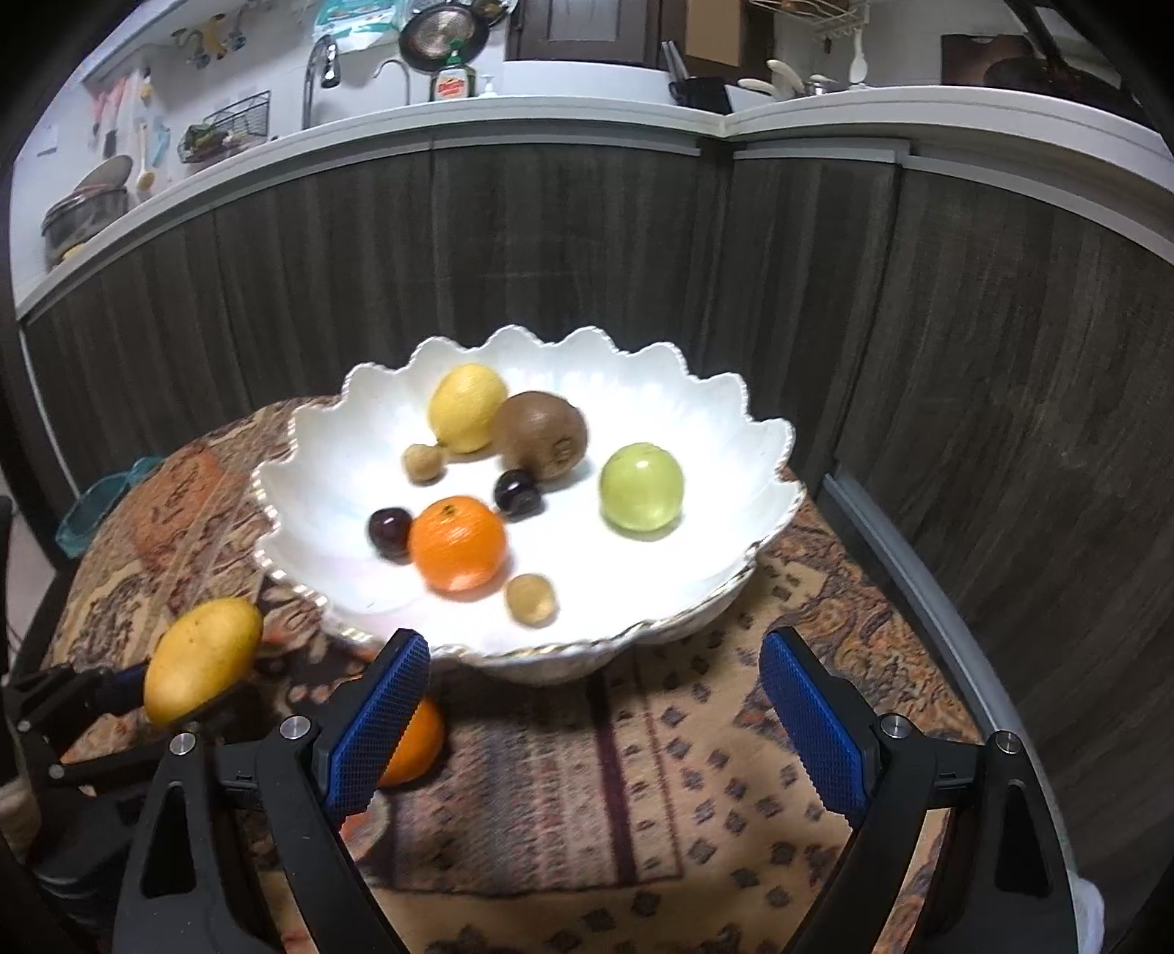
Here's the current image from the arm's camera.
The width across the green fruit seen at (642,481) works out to 4 centimetres.
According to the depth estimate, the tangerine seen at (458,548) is 19 centimetres from the camera.
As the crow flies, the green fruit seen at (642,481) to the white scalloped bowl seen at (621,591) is 6 centimetres.
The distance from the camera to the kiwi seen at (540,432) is 25 centimetres.
